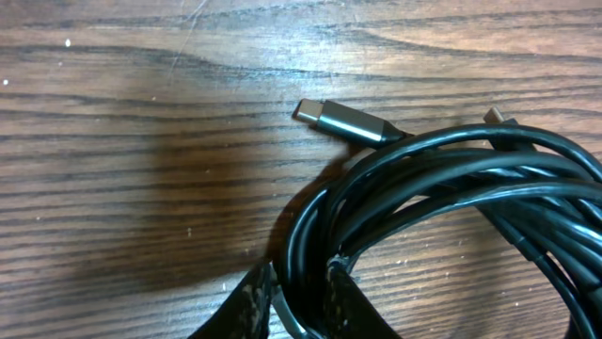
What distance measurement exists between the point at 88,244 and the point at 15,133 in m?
0.04

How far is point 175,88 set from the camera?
3.69 inches

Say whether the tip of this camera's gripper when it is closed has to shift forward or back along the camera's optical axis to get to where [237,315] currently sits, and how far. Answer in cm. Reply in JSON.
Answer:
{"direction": "back", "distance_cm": 3.4}

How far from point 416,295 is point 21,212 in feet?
0.46

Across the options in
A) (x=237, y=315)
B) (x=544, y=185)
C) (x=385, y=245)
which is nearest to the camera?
(x=237, y=315)

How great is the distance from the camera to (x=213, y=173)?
100mm

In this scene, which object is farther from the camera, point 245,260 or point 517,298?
point 517,298

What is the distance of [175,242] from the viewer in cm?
10.0

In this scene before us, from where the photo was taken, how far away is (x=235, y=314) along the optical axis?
0.204 ft

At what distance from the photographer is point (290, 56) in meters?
0.10

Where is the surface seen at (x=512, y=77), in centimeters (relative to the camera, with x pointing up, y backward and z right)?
(3.7, -12.0, 8.3)

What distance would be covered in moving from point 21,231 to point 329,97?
0.339 ft

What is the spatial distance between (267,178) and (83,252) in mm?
62

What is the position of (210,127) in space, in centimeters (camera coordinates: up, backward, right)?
(1.4, -9.8, -2.9)

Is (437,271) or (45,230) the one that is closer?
(45,230)

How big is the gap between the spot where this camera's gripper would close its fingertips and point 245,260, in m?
0.02

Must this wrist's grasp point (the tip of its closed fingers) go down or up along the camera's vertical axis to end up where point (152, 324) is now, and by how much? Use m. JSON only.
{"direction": "down", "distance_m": 0.018}

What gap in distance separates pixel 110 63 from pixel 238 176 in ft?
0.17

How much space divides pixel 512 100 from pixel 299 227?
9.9 cm

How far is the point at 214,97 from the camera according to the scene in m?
0.10

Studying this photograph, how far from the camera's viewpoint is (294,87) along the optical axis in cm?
10.2

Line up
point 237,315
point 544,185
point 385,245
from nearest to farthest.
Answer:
point 237,315, point 544,185, point 385,245

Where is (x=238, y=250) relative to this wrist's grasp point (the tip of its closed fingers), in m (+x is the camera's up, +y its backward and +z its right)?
(0.006, -0.010, -0.021)

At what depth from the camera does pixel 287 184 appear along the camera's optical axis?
4.16 inches

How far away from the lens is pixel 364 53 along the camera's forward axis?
10.5 cm

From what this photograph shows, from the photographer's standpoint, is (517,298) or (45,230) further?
(517,298)

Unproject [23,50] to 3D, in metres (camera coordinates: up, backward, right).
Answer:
(0.033, -0.084, -0.077)
